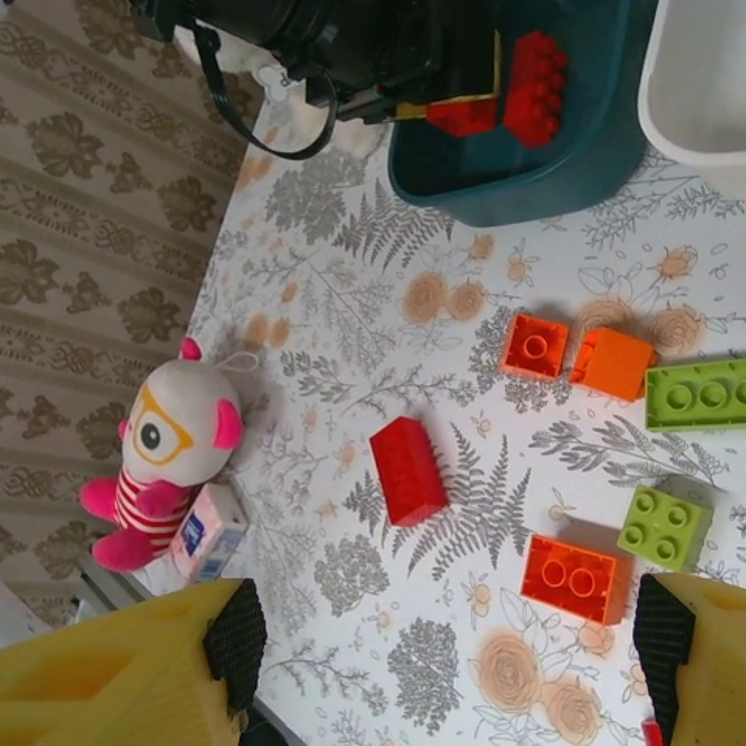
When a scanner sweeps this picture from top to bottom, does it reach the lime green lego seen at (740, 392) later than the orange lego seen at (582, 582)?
no
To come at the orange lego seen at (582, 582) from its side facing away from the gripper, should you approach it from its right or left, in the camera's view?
right
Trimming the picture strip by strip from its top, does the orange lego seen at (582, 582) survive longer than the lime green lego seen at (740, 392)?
yes
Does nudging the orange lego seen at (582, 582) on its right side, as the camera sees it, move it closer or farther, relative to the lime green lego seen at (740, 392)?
farther
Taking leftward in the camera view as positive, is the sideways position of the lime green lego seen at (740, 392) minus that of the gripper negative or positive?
negative
